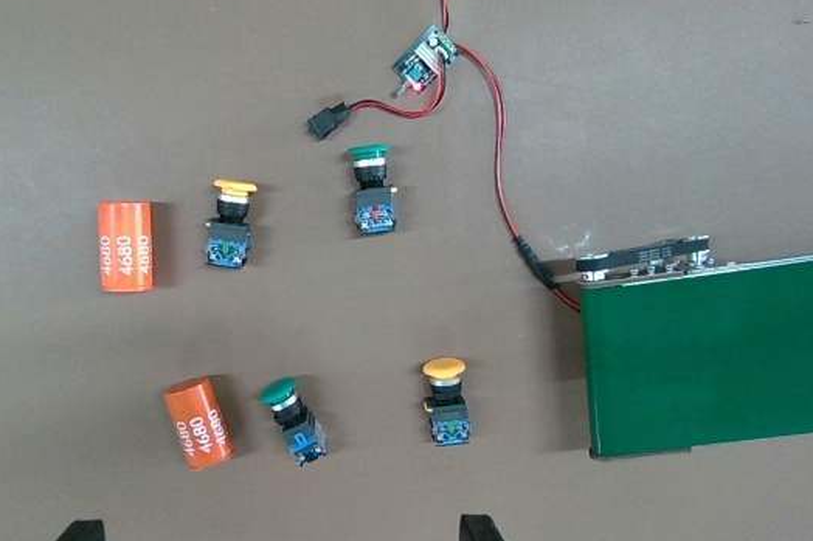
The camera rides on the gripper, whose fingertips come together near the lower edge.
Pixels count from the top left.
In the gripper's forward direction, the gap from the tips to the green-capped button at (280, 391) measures 0.40 m.
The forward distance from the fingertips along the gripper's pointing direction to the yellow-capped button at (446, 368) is 0.39 m.
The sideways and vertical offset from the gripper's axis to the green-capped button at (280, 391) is 0.03 m to the left and 0.05 m down.
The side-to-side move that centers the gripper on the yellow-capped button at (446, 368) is 0.12 m to the right.
